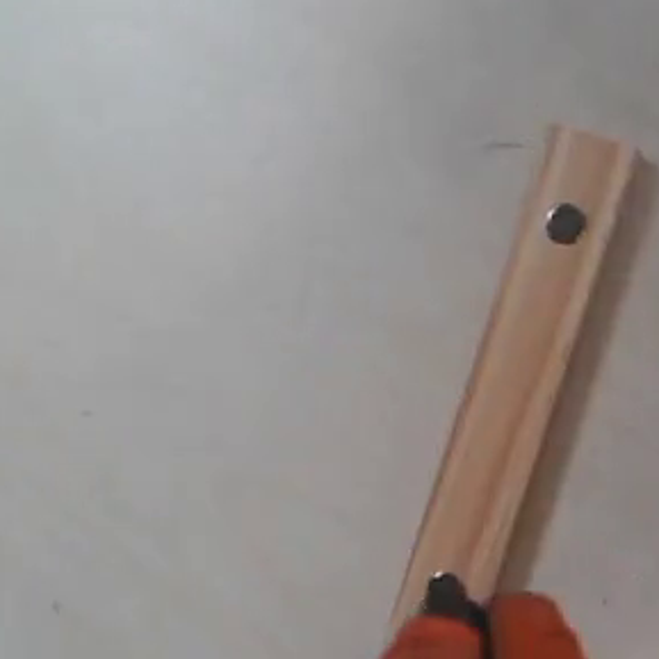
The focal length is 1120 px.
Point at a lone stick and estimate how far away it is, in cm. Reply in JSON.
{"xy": [521, 368], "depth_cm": 21.6}
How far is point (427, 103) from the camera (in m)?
0.223
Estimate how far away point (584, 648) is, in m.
0.221
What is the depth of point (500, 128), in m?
0.220
